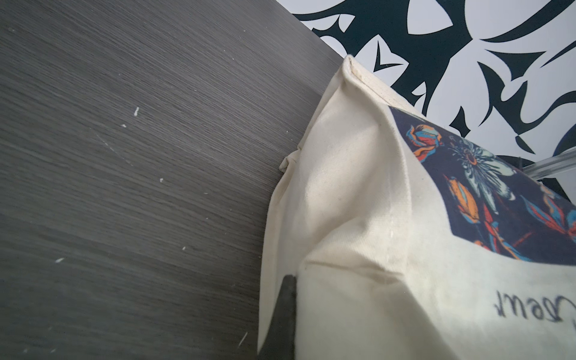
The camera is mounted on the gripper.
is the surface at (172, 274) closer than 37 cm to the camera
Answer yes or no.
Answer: yes
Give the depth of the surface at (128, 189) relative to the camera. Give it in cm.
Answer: 15.7 cm
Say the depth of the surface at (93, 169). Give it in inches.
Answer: 5.9 in
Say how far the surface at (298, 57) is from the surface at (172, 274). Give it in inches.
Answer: 14.3 in
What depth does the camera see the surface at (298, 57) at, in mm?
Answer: 371 mm
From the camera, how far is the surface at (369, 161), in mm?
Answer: 126 mm
